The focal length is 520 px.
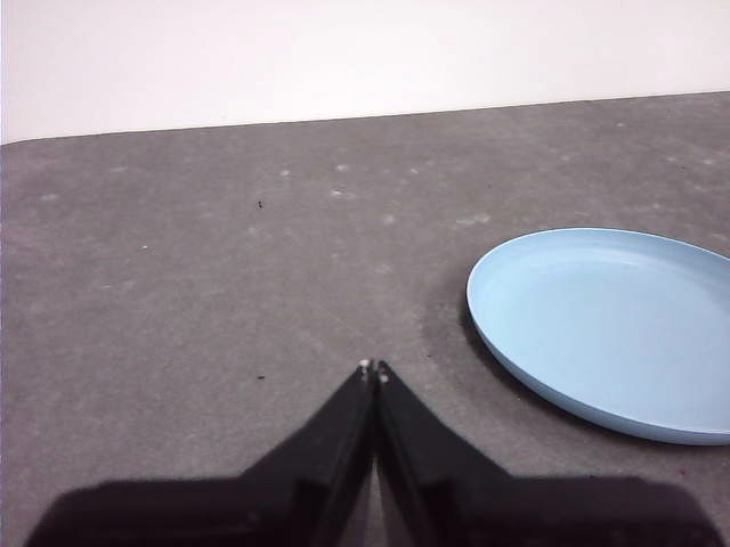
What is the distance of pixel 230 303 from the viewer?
0.36 m

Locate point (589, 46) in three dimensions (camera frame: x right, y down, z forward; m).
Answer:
(0.321, -0.341, 0.777)

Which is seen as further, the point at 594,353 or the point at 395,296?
the point at 395,296

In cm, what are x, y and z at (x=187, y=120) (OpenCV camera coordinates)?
(-25.8, -21.4, 72.1)

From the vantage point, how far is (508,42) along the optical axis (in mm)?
752

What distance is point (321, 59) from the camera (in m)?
0.71

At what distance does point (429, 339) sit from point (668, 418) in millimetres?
136

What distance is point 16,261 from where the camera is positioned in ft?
1.37

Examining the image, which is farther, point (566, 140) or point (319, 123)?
point (319, 123)

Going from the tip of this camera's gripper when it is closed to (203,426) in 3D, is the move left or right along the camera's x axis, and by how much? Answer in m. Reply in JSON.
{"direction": "left", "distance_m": 0.089}

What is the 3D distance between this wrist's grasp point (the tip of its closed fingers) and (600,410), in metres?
0.16

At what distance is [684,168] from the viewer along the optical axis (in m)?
0.57

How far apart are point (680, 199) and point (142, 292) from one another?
1.609ft

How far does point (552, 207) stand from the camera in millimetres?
494

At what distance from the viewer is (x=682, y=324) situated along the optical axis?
1.087 ft

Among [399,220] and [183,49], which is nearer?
[399,220]

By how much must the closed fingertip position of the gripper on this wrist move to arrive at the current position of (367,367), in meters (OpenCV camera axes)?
(-0.001, -0.004, -0.007)

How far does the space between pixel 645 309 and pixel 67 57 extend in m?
0.71

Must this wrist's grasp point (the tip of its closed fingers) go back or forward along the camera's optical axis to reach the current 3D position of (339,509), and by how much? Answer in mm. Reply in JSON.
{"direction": "back", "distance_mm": 51}

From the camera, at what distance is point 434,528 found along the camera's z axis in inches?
2.51

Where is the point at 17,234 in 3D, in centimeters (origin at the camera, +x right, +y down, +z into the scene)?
(-31.5, -3.6, 46.0)

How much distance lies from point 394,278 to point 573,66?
58.5cm

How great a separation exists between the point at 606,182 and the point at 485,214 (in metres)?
0.16

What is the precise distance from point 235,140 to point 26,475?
1.660 feet

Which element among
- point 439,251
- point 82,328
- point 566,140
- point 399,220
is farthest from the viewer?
point 566,140

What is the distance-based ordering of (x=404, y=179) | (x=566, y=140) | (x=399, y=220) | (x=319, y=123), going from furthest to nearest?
(x=319, y=123)
(x=566, y=140)
(x=404, y=179)
(x=399, y=220)

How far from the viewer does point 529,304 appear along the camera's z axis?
35.2 cm
